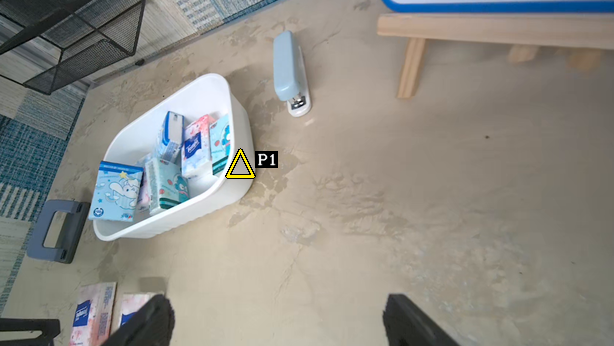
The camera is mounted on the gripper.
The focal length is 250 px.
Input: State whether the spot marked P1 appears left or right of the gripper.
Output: left
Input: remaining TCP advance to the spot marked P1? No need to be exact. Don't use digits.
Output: nineteen centimetres
